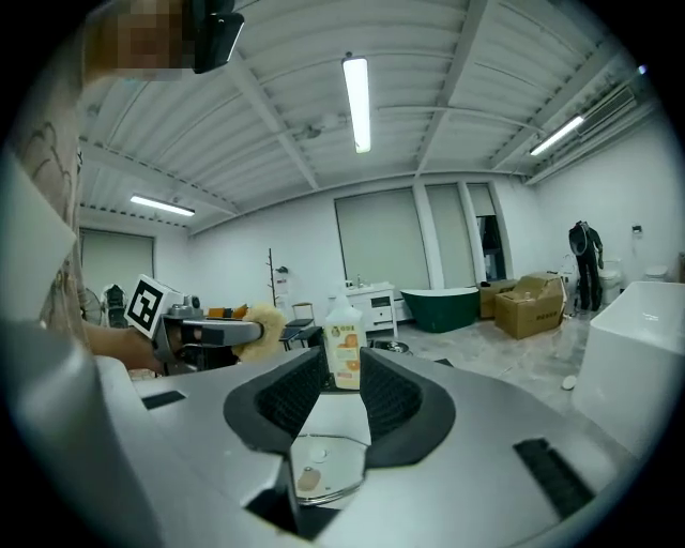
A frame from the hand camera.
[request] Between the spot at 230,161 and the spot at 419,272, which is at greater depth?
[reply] spot at 419,272
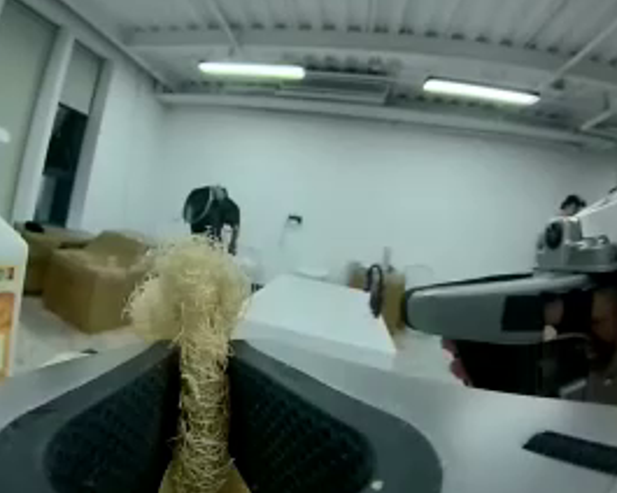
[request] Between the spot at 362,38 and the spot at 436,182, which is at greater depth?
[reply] spot at 436,182
